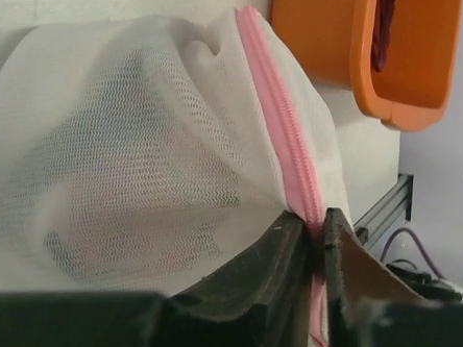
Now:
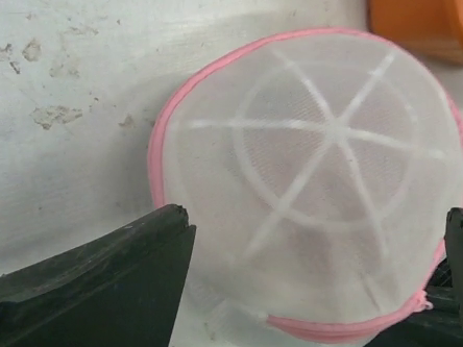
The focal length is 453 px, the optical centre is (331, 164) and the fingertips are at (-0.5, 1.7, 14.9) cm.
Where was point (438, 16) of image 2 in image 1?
[340, 63]
